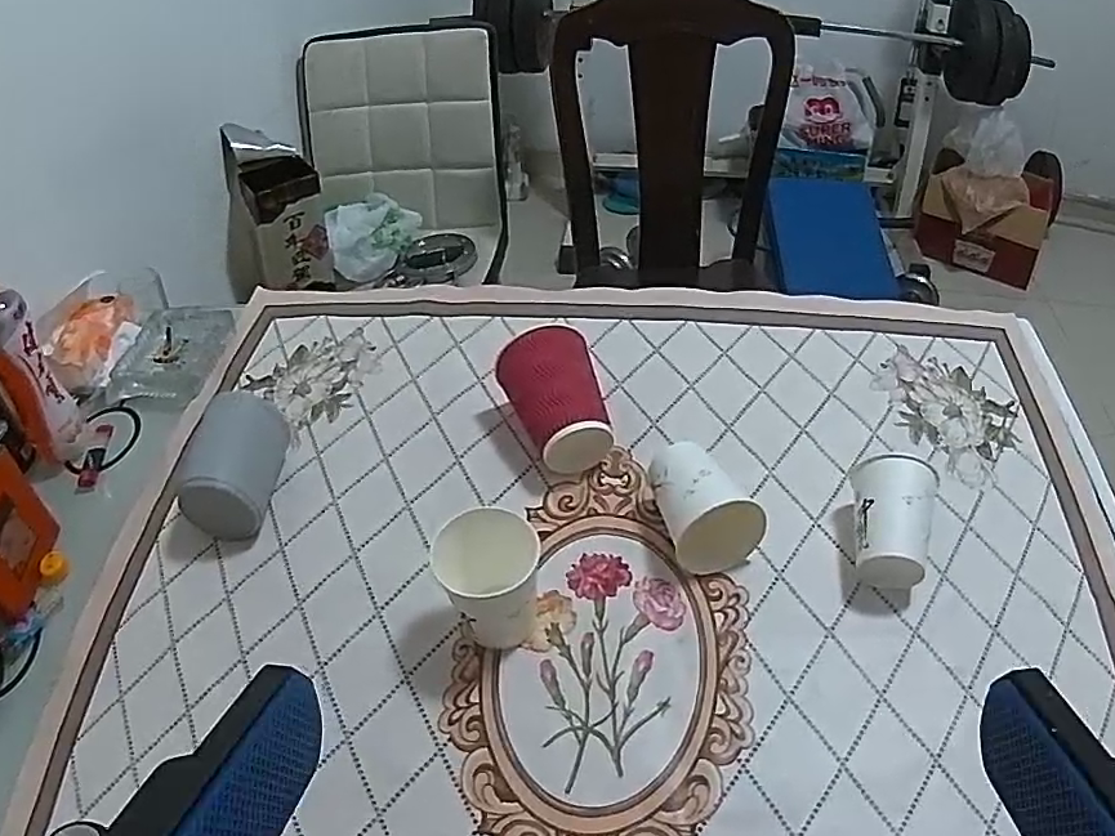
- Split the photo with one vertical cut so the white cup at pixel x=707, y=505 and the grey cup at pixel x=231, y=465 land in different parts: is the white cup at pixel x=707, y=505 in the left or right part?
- Right.
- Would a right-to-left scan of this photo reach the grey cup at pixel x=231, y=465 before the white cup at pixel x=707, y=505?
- No.
